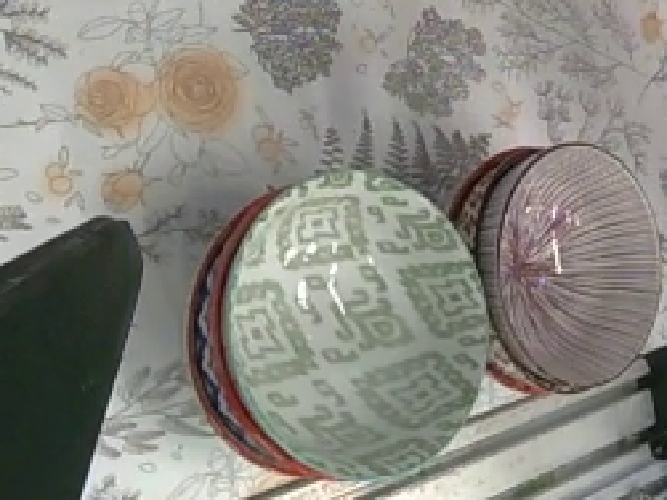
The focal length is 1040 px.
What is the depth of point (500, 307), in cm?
44.5
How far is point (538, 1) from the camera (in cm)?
61.6
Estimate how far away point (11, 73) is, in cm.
41.7
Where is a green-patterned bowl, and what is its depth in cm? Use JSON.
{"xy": [360, 333], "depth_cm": 44.7}
